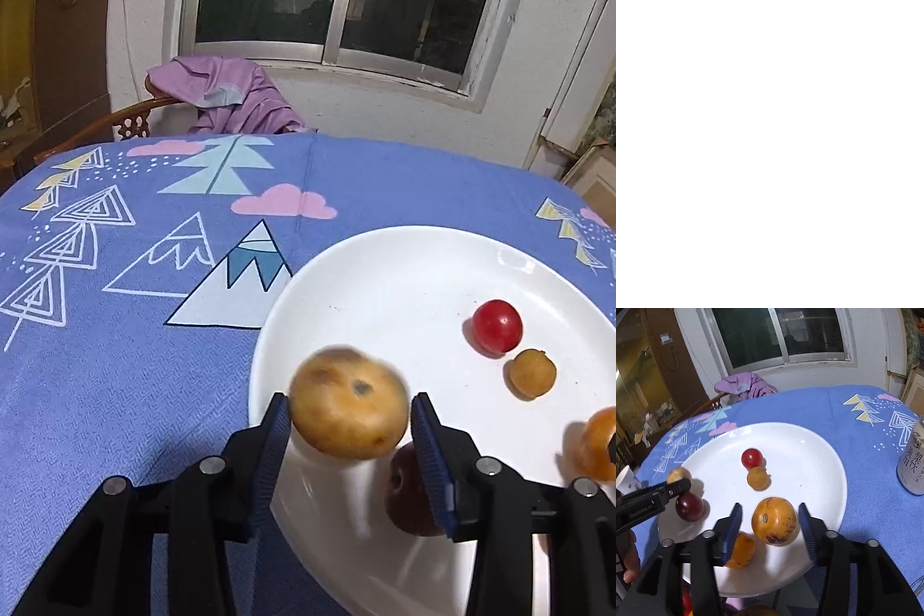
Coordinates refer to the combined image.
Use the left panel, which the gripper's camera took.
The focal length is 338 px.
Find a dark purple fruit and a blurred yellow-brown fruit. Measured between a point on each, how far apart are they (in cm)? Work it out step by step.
Dark purple fruit: at (407, 490), depth: about 10.9 cm
Blurred yellow-brown fruit: at (349, 411), depth: about 10.4 cm
Difference in the image plane: about 3.9 cm
Depth difference = 10.9 - 10.4 = 0.5 cm
Distance = sqrt(difference in the image plane^2 + depth difference^2) = sqrt(3.9^2 + 0.5^2) = 3.9 cm
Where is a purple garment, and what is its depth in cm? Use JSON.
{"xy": [229, 96], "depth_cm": 67.4}
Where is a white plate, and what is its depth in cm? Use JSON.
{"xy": [410, 266], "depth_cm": 21.4}
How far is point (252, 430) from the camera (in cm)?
9.6
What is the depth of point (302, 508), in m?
0.11
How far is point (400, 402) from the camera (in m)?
0.11
